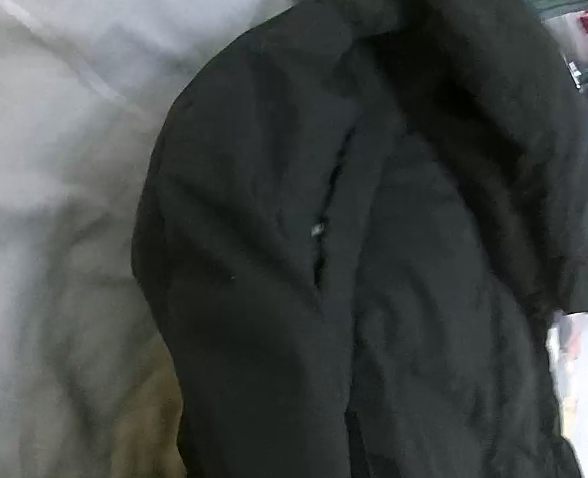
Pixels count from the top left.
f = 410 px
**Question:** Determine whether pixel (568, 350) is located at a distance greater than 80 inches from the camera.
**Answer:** No.

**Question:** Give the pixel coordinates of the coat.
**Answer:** (354, 228)

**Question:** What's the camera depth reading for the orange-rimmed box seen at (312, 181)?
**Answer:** Not in view.

